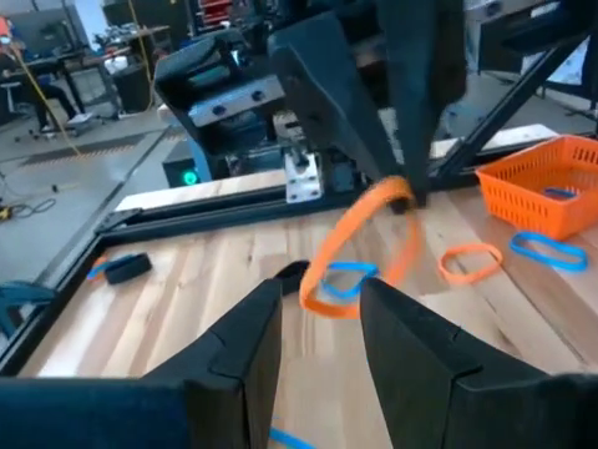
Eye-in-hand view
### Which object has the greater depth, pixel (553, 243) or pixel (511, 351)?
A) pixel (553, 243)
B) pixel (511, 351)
A) pixel (553, 243)

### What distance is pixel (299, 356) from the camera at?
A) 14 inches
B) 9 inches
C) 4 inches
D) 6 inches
A) 14 inches

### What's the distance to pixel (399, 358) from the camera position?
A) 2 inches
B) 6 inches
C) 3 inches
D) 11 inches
C) 3 inches

